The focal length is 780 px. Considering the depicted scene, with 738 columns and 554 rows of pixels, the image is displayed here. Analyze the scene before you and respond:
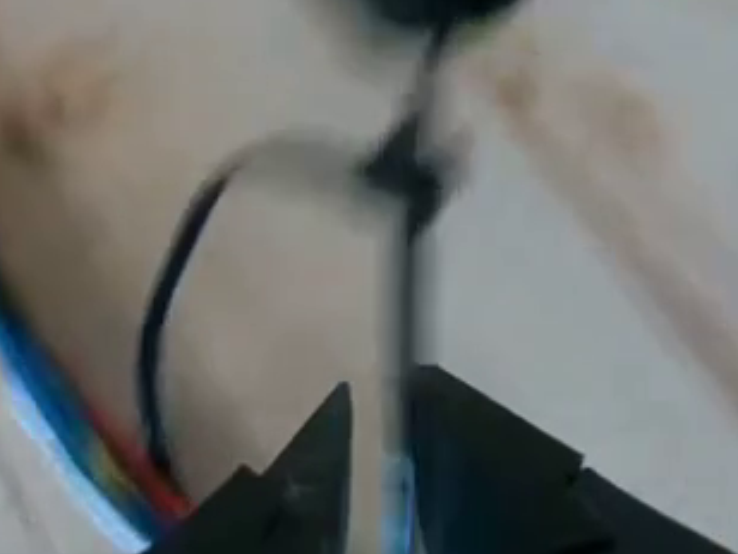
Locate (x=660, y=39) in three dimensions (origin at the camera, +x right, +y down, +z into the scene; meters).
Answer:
(0.066, -0.054, 0.181)

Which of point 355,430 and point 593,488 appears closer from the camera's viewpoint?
point 593,488

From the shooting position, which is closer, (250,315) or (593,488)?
(593,488)

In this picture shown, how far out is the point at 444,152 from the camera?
0.17 m

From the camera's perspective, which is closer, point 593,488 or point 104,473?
point 593,488

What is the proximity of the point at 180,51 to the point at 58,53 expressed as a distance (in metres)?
0.03

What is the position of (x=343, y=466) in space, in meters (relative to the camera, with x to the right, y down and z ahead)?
(-0.003, 0.018, 0.075)

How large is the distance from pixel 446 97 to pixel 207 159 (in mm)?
55

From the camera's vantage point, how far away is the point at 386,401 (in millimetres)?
154

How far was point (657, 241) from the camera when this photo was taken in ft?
0.55

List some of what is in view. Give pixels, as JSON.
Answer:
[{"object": "cables", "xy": [56, 401]}]

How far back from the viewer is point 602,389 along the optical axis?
157mm

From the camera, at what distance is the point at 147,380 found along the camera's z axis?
0.15 meters

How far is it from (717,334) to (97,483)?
0.13m

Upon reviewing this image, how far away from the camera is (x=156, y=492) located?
0.480ft

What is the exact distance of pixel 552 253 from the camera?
164 millimetres

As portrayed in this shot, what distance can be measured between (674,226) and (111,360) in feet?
0.39

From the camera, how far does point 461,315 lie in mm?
160
